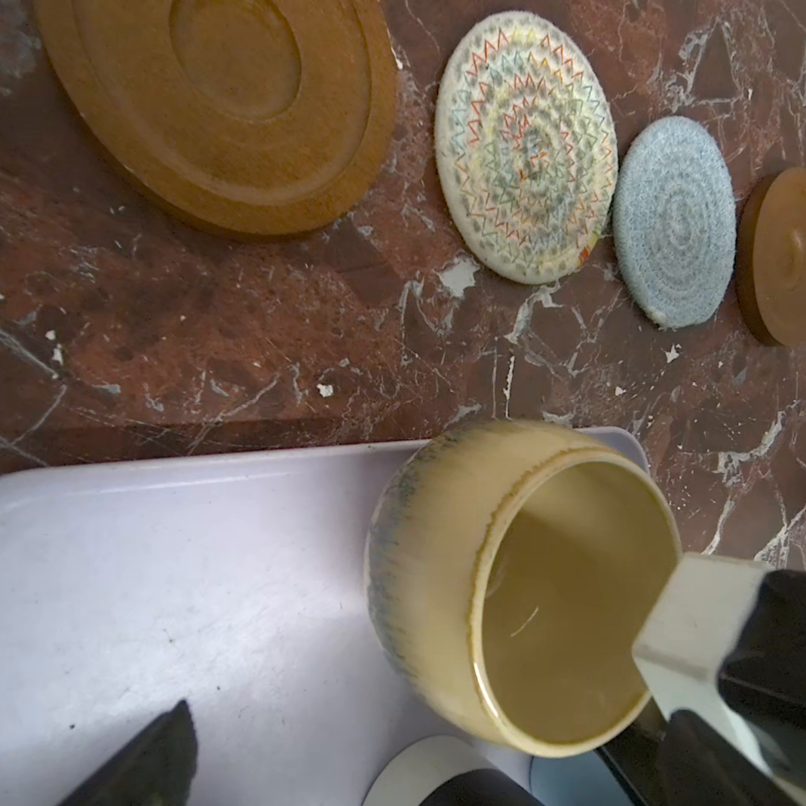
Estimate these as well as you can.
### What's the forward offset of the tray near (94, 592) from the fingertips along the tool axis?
about 6.4 cm

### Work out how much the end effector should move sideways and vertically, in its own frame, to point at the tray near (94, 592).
left: 10.6 cm; down: 2.4 cm

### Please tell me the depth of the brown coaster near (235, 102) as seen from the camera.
about 16.7 cm

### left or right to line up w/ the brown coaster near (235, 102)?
left

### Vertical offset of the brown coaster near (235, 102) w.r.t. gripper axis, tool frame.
up: 10.9 cm

